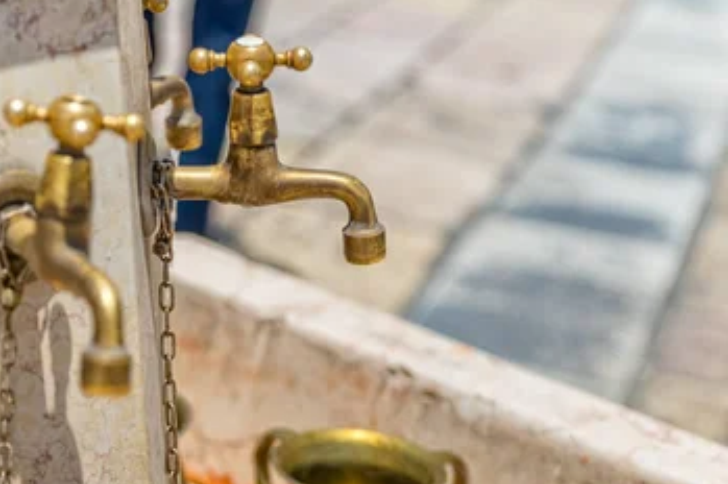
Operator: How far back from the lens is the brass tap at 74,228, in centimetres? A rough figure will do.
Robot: 121 cm
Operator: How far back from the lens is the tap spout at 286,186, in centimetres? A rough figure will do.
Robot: 139 cm
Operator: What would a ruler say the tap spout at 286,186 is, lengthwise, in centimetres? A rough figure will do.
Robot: 12 cm
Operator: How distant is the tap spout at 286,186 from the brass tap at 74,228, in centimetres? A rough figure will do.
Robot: 20 cm
